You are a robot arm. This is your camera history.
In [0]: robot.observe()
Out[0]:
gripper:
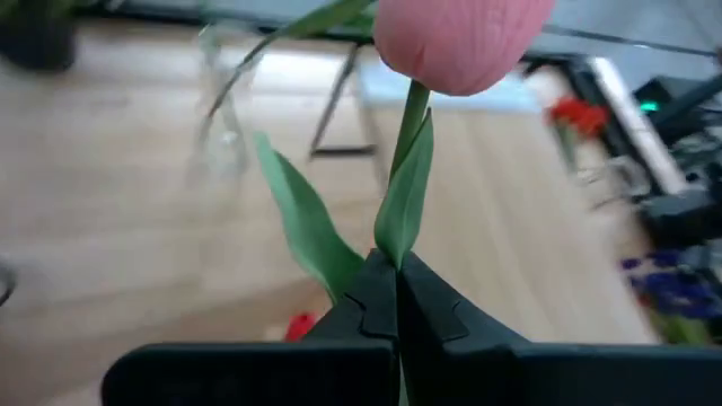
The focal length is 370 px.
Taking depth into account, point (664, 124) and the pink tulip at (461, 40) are 2071 mm apart.
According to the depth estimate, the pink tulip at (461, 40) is 84 mm from the camera.
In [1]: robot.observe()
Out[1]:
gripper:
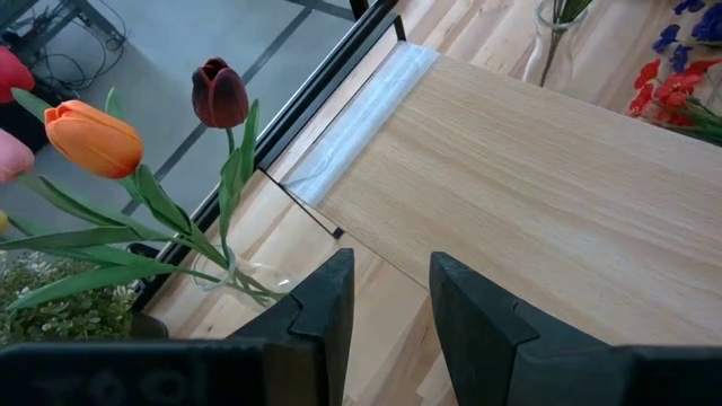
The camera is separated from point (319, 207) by 324 mm.
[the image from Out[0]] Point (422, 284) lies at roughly 82 mm from the camera.
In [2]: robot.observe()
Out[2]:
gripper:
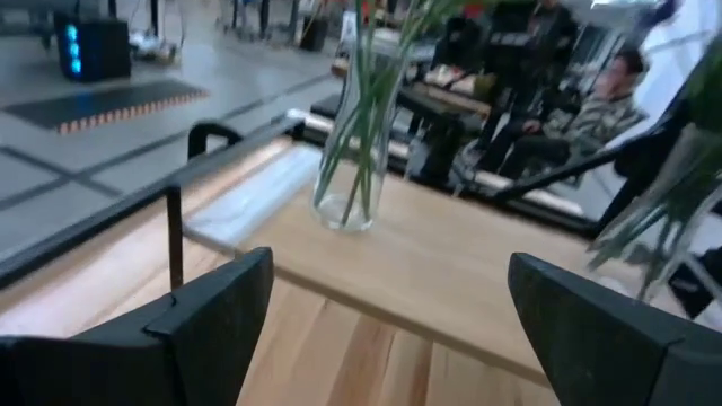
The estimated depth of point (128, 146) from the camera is 2293 mm.
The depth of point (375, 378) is 358 mm.
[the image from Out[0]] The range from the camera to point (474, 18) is 83 mm.
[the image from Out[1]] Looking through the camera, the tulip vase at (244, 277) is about 371 mm away.
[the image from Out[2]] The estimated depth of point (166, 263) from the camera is 416 mm.
